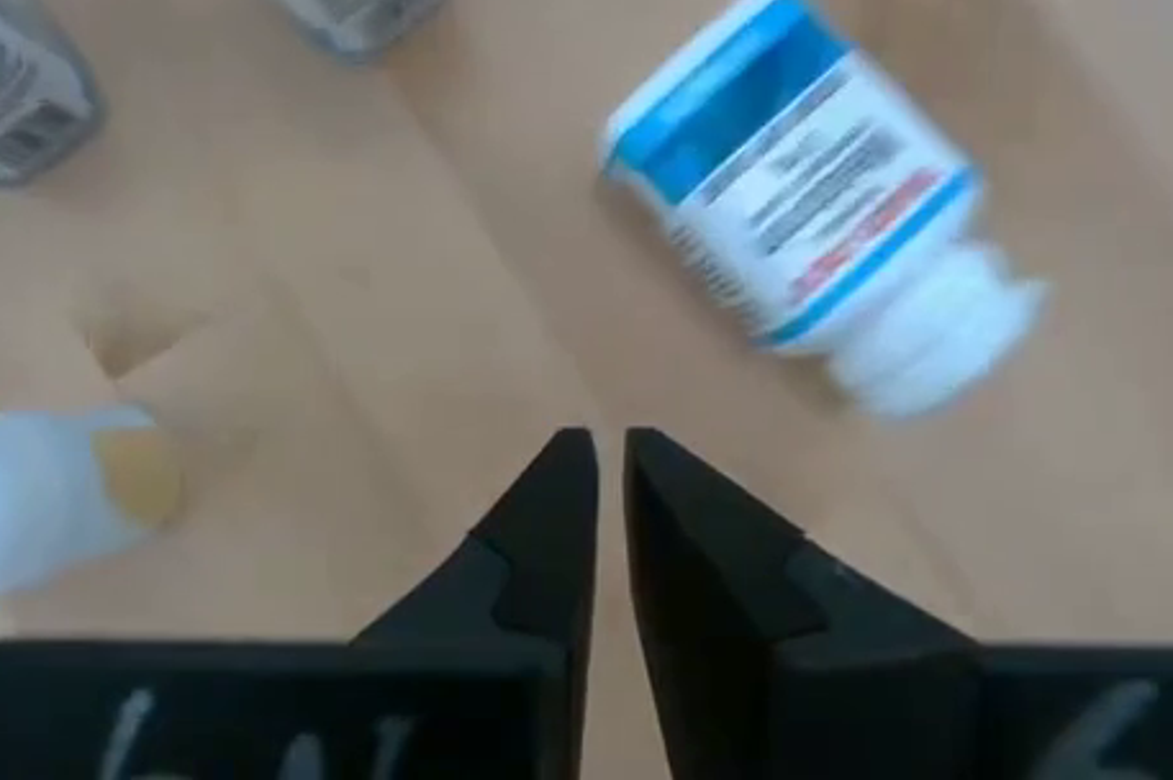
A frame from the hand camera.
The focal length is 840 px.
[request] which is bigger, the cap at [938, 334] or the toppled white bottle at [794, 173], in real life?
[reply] The toppled white bottle
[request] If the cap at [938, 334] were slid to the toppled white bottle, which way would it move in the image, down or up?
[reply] Up
